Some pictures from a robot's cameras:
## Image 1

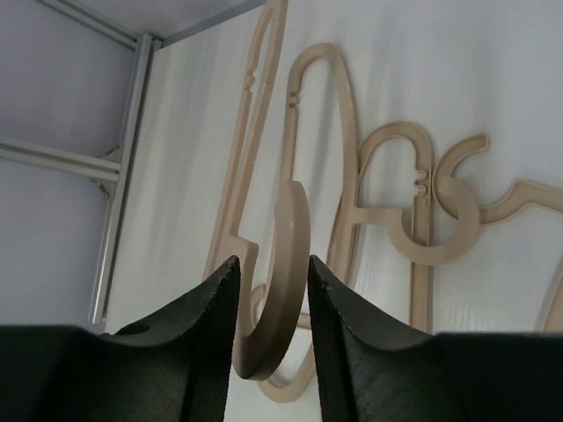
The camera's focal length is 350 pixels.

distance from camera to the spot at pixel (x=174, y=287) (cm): 55.3
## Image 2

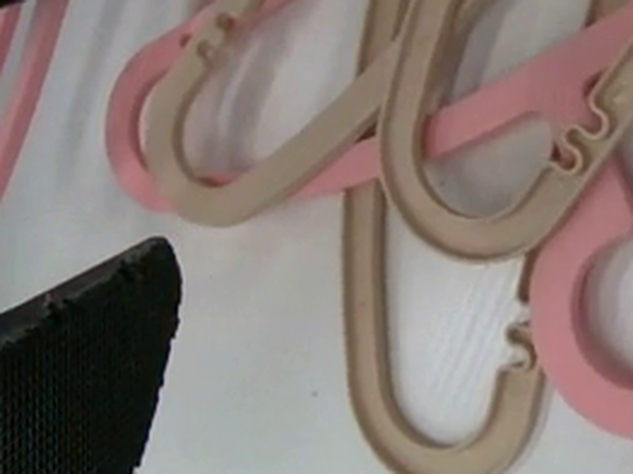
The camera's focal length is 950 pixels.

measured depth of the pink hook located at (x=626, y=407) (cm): 29.0
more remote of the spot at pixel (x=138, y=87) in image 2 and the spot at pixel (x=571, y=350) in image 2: spot at pixel (x=138, y=87) in image 2
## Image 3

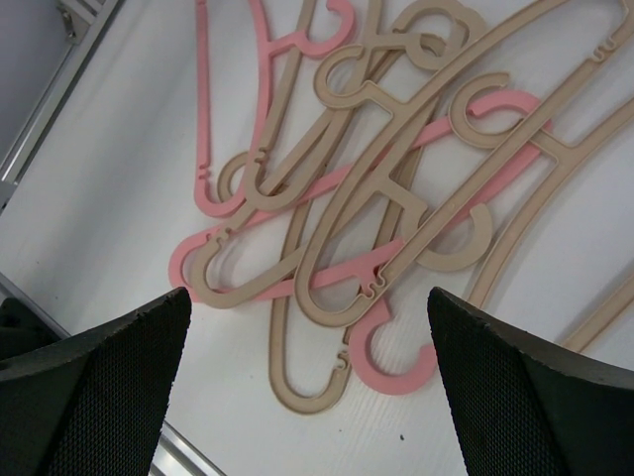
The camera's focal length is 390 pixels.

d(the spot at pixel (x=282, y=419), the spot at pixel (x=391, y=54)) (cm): 40.5
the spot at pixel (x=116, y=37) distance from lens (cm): 63.1
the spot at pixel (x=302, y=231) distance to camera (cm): 42.1
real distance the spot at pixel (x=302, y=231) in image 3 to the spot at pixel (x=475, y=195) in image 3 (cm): 17.7
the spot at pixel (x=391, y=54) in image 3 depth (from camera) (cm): 43.2
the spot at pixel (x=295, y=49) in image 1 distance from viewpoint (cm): 45.8
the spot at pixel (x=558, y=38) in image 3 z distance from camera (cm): 37.4
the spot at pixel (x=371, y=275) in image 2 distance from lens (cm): 36.4
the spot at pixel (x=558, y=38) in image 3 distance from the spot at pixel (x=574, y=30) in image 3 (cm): 1.5
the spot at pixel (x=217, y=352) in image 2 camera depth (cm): 42.7
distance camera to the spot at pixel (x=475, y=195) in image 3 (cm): 35.1
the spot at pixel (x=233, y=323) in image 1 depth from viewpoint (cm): 12.2
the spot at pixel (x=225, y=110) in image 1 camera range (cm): 53.6
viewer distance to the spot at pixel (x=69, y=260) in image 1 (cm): 68.6
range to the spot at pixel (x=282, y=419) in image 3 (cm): 37.6
